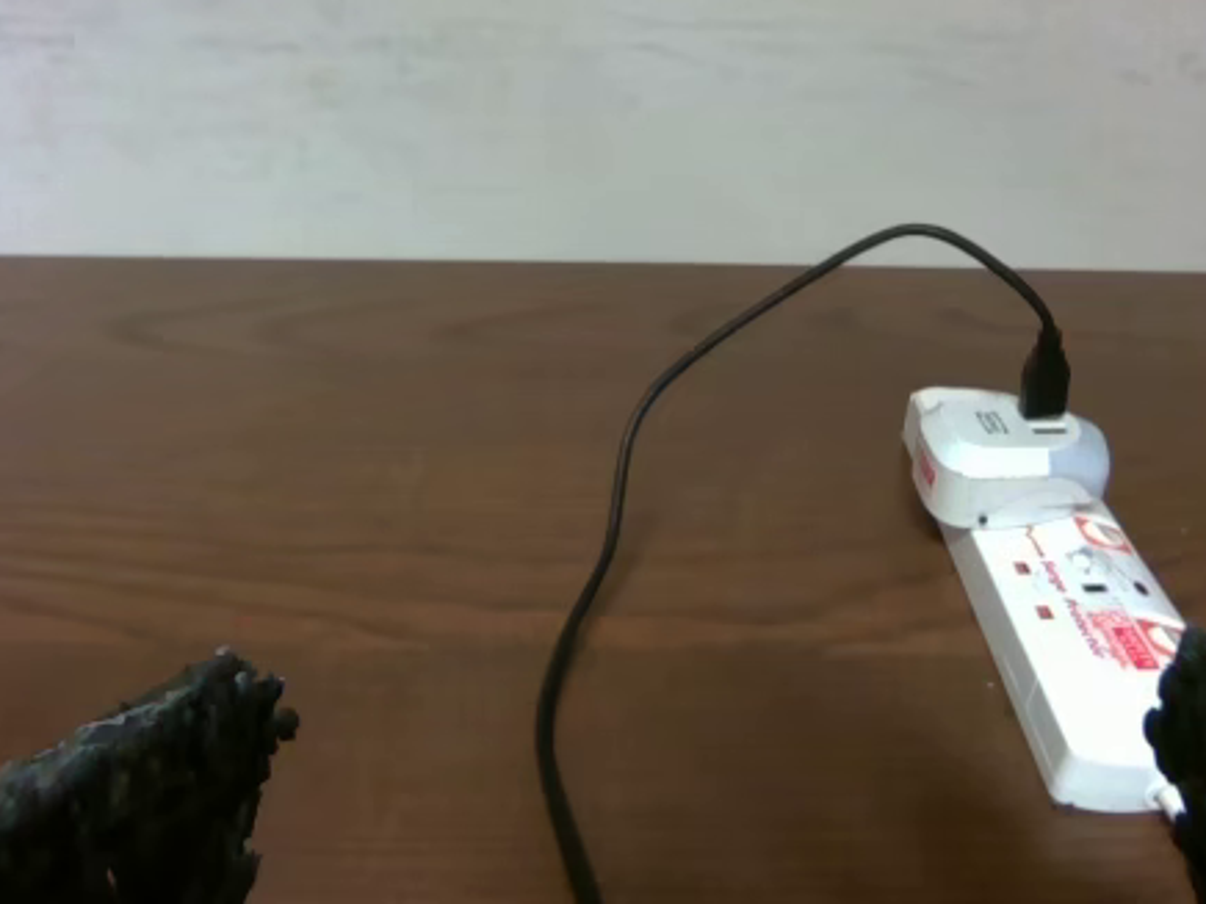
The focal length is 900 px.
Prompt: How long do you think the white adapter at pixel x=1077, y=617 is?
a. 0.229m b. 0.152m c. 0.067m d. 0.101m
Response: b

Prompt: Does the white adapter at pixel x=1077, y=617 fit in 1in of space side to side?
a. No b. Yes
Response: a

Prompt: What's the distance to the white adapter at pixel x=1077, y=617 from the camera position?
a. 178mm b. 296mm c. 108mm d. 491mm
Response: b

